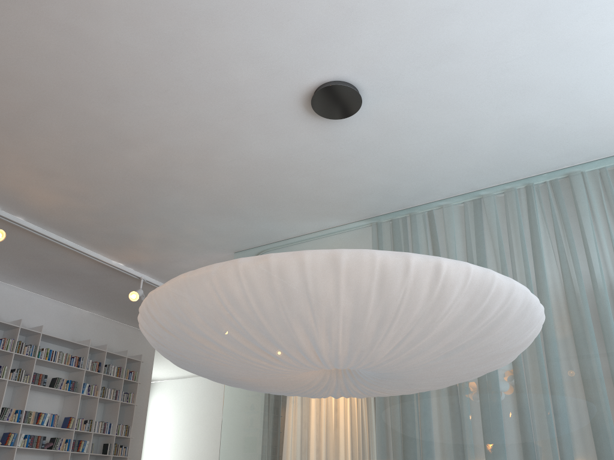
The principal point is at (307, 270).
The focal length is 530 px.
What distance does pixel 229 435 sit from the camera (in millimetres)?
3530

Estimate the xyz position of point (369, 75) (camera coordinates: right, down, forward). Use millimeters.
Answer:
(277, -868, 2370)

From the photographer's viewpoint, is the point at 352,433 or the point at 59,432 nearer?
the point at 352,433

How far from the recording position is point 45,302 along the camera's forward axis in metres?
5.08

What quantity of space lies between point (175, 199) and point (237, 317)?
2.07m

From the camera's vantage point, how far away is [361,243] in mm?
3530

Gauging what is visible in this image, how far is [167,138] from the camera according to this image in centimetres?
280

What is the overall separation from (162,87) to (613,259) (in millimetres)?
2384

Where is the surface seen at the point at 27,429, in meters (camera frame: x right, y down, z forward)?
(-2.47, 1.41, 4.69)

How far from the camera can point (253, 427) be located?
3455 mm

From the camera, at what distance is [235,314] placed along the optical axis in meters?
1.50

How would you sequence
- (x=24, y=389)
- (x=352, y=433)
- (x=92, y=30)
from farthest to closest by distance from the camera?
(x=24, y=389) → (x=352, y=433) → (x=92, y=30)

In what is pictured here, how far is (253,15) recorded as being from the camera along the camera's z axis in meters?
2.08

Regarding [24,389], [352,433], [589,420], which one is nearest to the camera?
[589,420]

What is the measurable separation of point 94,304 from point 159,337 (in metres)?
3.85

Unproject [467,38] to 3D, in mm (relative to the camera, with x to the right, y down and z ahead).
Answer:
(660, -948, 2173)

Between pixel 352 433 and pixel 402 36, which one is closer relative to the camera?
pixel 402 36

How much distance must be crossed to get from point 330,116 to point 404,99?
36 cm

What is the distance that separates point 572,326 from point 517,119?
1080 millimetres

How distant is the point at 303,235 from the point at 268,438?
4.62 feet

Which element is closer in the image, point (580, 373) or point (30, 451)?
point (580, 373)

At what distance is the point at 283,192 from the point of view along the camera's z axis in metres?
3.29

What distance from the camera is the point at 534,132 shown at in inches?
107
